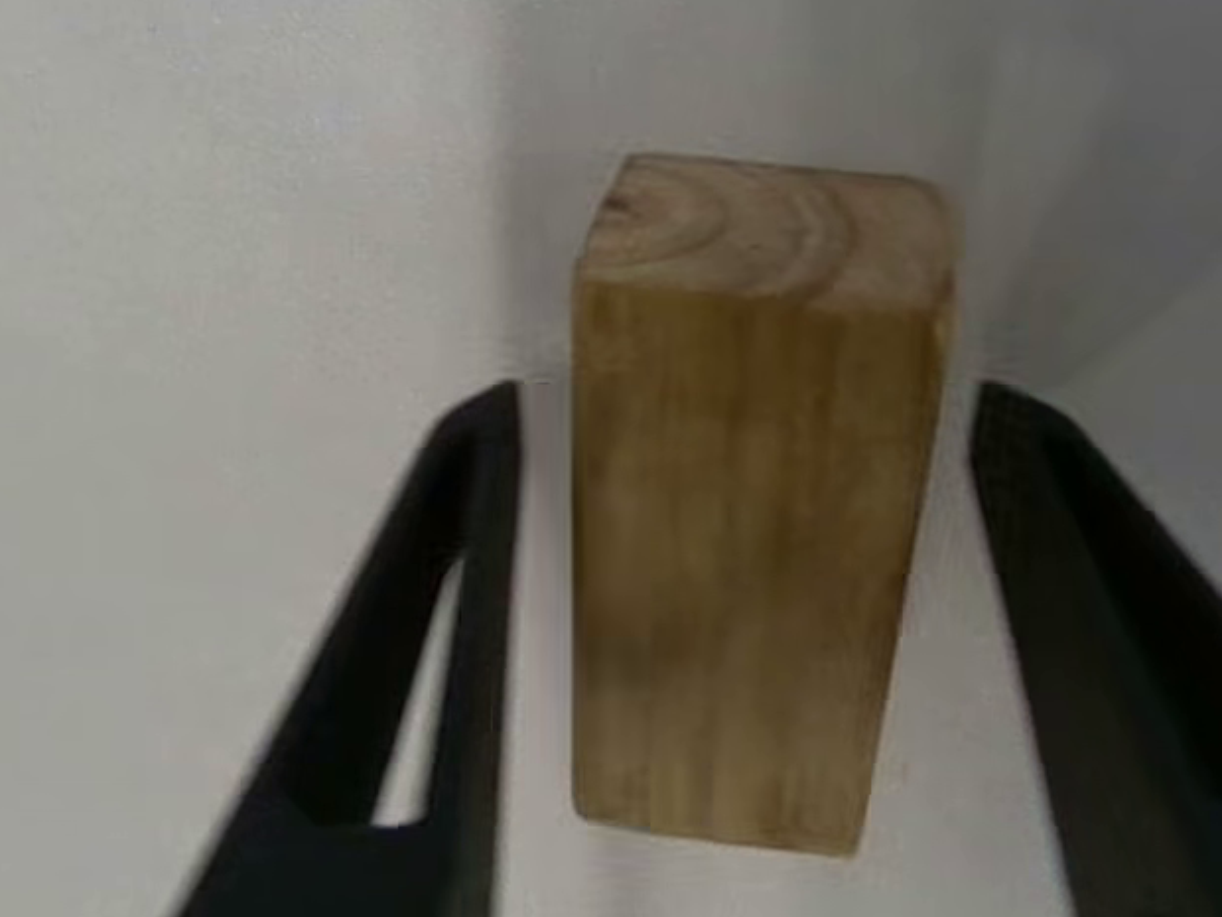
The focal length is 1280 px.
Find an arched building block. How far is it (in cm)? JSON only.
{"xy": [747, 545], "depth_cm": 11.4}
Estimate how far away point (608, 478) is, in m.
0.11
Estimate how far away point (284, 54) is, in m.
0.12
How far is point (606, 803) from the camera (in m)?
0.13
